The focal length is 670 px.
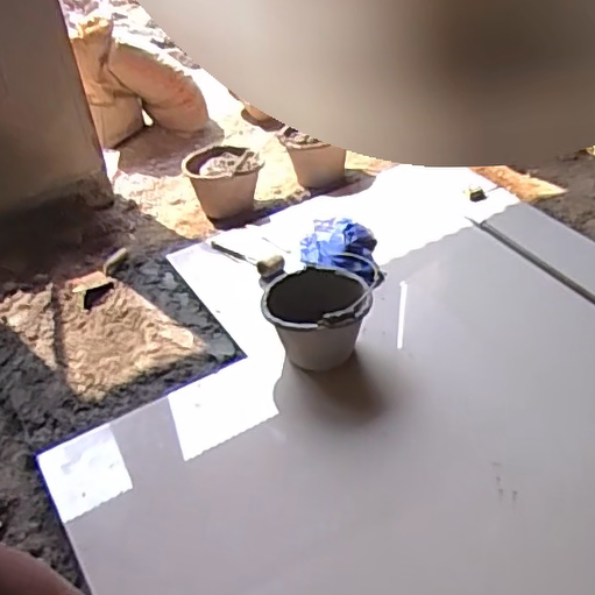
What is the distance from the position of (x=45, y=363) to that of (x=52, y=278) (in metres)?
0.421

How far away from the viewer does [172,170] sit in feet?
9.257

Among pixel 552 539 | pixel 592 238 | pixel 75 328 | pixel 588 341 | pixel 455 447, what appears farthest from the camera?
pixel 592 238

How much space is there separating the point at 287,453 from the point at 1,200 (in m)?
1.402

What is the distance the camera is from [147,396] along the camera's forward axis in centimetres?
180.4

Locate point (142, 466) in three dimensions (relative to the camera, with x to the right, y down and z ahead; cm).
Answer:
(-37.6, 41.1, 164.1)

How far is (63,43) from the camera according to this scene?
2.393m

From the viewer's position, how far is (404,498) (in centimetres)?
152.0

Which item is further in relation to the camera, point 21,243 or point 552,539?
point 21,243

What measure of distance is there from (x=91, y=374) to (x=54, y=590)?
157.9 centimetres

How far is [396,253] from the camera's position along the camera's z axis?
2313 millimetres

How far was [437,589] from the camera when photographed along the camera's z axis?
4.502 feet

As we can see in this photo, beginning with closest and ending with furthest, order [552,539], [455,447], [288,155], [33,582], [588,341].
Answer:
1. [33,582]
2. [552,539]
3. [455,447]
4. [588,341]
5. [288,155]

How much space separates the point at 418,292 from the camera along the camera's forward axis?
6.757 ft

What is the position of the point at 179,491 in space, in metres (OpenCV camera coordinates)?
(-0.279, 0.462, 1.597)

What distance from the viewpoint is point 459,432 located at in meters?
1.650

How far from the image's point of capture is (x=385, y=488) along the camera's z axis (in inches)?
60.81

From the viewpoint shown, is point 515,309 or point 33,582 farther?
point 515,309

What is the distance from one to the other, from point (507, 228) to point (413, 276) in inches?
17.64

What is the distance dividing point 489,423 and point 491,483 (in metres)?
0.174

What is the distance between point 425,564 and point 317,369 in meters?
0.632

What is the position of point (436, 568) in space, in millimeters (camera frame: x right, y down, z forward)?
(294, 575, 1405)

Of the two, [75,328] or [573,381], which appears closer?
[573,381]
